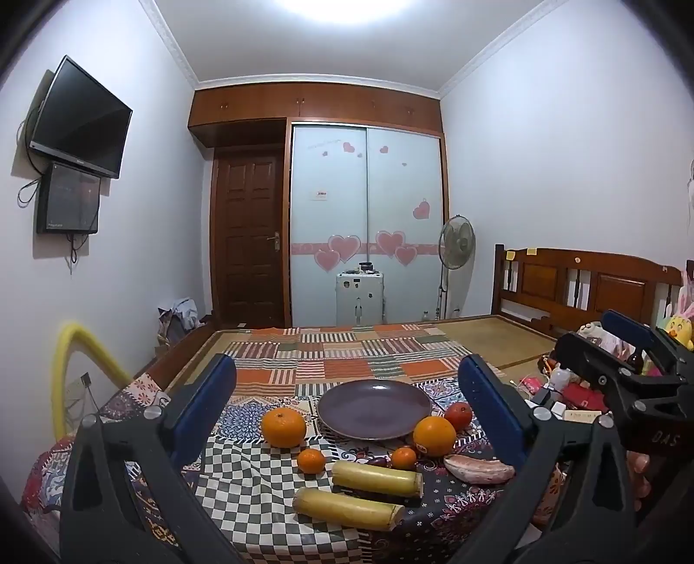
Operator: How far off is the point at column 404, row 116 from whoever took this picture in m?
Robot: 2.25 metres
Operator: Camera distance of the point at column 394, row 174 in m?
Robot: 2.33 metres
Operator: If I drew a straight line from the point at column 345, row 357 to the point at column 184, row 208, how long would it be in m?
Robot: 2.11 metres
